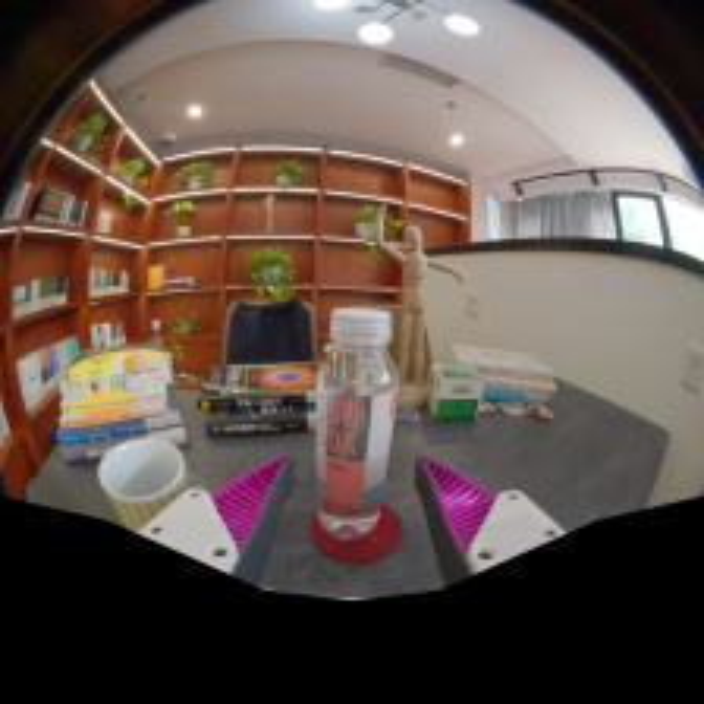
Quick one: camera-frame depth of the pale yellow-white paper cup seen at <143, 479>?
About 16.1 cm.
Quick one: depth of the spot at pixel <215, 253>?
About 222.2 cm.
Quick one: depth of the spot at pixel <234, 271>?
About 229.6 cm.
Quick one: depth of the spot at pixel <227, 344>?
About 97.8 cm.
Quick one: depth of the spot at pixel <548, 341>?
About 68.8 cm.
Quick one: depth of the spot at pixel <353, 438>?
About 16.0 cm.
